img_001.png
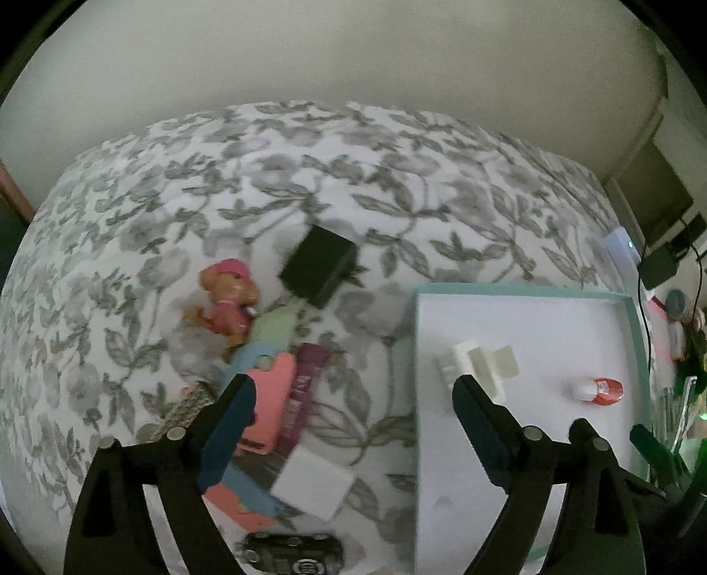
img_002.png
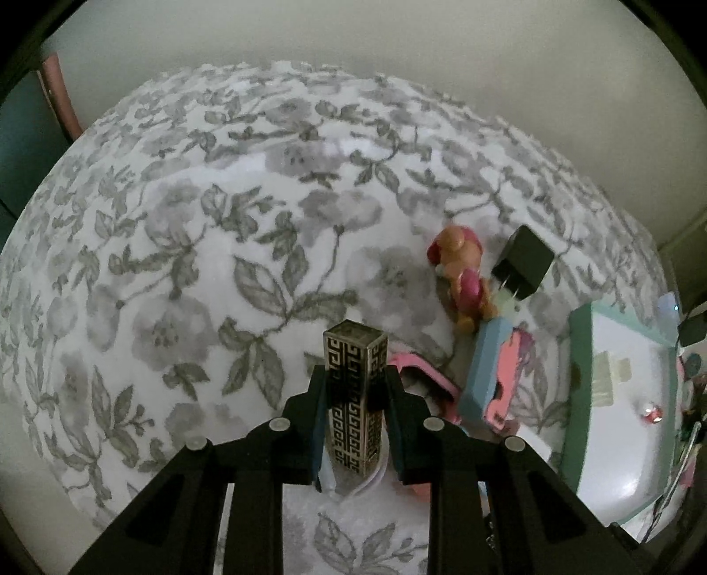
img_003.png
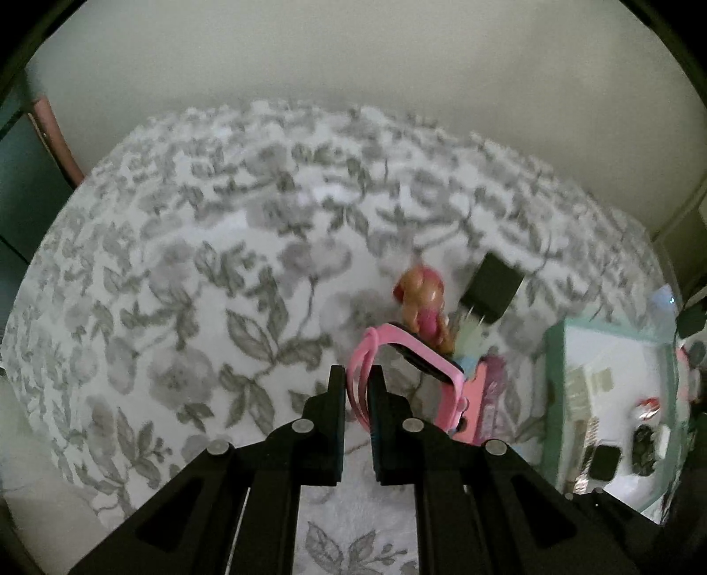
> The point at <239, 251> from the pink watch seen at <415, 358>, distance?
The distance separating the point at <239, 251> and the pink watch seen at <415, 358> is roughly 0.195 m.
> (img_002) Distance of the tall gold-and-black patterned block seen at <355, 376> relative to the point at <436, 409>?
Measured point to point, the point at <436, 409> and the tall gold-and-black patterned block seen at <355, 376> are 0.085 m apart.
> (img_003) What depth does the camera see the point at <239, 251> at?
Seen from the camera, the point at <239, 251> lies at a depth of 0.238 m.
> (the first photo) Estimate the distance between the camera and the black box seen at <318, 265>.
Looking through the camera, the black box seen at <318, 265> is about 0.188 m away.
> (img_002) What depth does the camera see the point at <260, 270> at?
The camera is separated from the point at <260, 270> by 0.180 m.
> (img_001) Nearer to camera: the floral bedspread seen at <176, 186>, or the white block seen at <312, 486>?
Looking at the floral bedspread seen at <176, 186> and the white block seen at <312, 486>, the camera sits closer to the white block.
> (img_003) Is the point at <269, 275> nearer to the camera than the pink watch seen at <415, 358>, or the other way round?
Between the point at <269, 275> and the pink watch seen at <415, 358>, the nearer to the camera turns out to be the pink watch seen at <415, 358>.
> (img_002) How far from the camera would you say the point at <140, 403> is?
Seen from the camera, the point at <140, 403> lies at a depth of 0.136 m.
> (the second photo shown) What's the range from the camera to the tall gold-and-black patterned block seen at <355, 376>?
The photo places the tall gold-and-black patterned block seen at <355, 376> at a depth of 0.103 m.
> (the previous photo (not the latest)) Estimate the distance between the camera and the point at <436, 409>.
From the lens, the point at <436, 409> is about 0.158 m away.
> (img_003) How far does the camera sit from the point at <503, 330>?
The point at <503, 330> sits 0.212 m from the camera.
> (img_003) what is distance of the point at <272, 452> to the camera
The point at <272, 452> has a depth from the camera of 0.068 m.
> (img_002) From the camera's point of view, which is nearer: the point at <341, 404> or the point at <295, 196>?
The nearer to the camera, of the point at <341, 404> and the point at <295, 196>, is the point at <341, 404>.
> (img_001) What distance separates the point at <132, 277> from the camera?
The point at <132, 277> lies at roughly 0.208 m from the camera.
